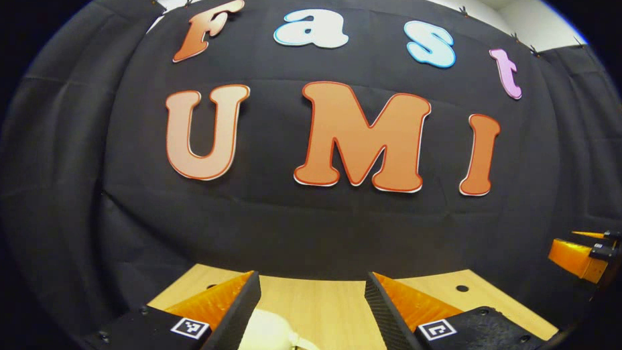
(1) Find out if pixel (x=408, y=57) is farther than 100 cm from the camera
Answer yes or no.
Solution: no
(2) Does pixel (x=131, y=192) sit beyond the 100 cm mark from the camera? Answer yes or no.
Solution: no
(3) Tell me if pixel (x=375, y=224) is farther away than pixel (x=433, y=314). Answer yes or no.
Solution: yes
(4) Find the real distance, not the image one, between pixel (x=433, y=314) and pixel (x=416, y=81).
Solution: 65.5 cm
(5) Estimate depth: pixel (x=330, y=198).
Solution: 61.2 cm
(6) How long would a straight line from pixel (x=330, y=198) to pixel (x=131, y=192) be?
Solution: 77.4 cm
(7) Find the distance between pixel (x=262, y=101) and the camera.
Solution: 55.8 cm
